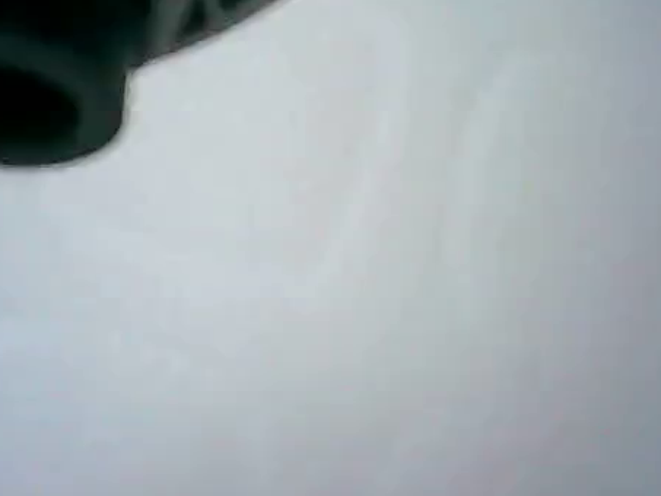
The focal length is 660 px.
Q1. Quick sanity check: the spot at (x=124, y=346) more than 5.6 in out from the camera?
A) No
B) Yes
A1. B

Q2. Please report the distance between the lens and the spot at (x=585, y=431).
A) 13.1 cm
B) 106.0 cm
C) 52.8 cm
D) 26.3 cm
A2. D

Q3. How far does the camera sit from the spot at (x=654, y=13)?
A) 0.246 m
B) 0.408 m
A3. A

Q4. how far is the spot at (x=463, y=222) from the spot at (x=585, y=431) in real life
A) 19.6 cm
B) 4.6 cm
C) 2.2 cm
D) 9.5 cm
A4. D

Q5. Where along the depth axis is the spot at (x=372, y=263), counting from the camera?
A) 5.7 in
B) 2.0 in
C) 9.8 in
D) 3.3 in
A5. C

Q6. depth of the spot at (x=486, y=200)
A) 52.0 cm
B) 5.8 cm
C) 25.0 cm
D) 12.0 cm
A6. C

